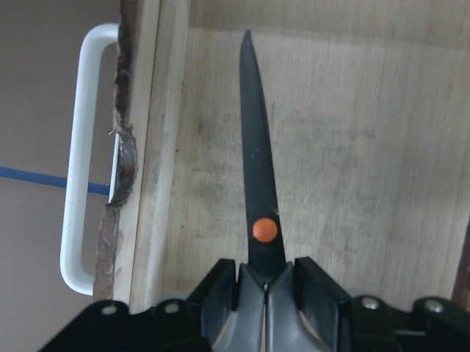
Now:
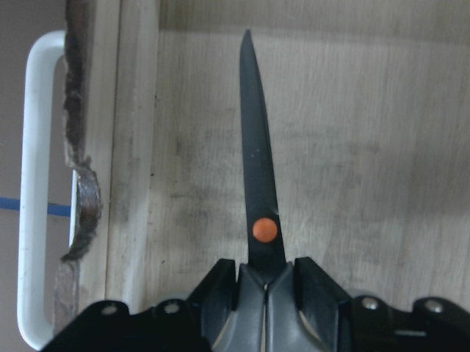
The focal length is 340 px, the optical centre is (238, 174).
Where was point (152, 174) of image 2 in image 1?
[177, 150]
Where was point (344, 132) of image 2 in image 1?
[345, 120]
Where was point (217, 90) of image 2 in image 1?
[236, 80]
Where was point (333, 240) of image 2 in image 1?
[332, 214]
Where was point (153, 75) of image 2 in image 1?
[182, 65]
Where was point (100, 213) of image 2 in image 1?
[136, 174]
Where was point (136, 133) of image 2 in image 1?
[168, 111]
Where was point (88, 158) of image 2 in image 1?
[131, 125]
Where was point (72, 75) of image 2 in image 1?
[123, 58]
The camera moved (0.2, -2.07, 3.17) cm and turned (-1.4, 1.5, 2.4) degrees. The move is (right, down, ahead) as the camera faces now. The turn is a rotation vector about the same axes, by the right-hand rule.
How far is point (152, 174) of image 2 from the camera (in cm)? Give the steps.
Same point in image 1: (177, 150)
Lens distortion: small
Without the rotation = (177, 150) rotated by (1.4, -1.5, -2.4) degrees = (167, 144)
Shift in y = 144 − 174 = -30 px
Pixels from centre = 144 − 174 = -30 px
Depth = (focal length × move down − pixels from centre × move ahead) ÷ shift = (340 × (-2.07) − (-30) × 3.17) ÷ (-30) = (-703.8 − (-95.1)) ÷ (-30) = -608.7 ÷ (-30) = 20.3 cm
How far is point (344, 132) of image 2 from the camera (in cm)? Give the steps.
Same point in image 1: (345, 120)
Lens distortion: small
Without the rotation = (345, 120) rotated by (1.4, -1.5, -2.4) degrees = (333, 108)
Shift in y = 108 − 132 = -24 px
Pixels from centre = 108 − 174 = -66 px
Depth = (focal length × move down − pixels from centre × move ahead) ÷ shift = (340 × (-2.07) − (-66) × 3.17) ÷ (-24) = (-703.8 − (-209.22)) ÷ (-24) = -494.58 ÷ (-24) = 20.6 cm
